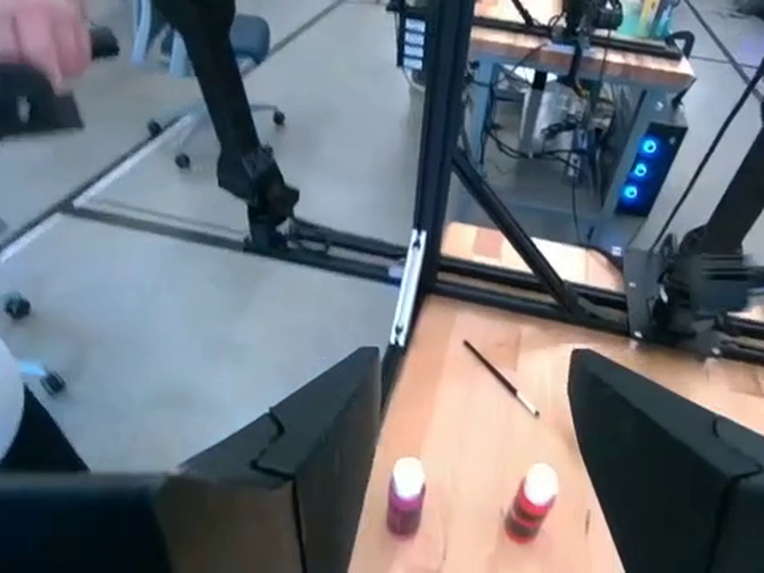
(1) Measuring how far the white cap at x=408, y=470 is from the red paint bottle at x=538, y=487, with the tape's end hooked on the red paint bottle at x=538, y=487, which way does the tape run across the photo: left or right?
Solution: Left.
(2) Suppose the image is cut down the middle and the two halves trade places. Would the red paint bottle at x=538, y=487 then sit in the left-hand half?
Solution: Yes.
